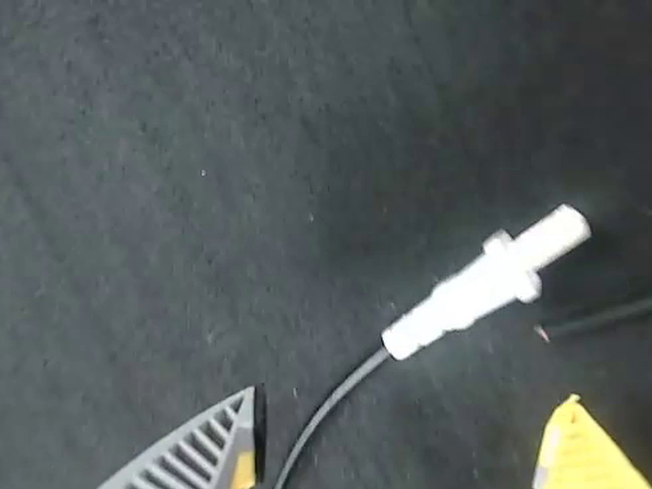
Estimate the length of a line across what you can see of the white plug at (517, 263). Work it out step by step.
Real size ≈ 4.6 cm
Edge pixels: (424, 346), (577, 211)
Size in pixels = √((577 − 424)² + (346 − 211)²) = 204 px
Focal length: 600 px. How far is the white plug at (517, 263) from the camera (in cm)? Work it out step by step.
Depth = focal length × real size ÷ size in pixels = 600 × 4.6 ÷ 204 = 13.5 cm
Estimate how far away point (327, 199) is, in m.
0.147
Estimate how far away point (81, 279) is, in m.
0.161
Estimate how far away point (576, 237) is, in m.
0.125
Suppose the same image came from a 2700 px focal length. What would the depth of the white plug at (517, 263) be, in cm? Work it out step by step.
Depth = focal length × real size ÷ size in pixels = 2700 × 4.6 ÷ 204 = 60.9 cm
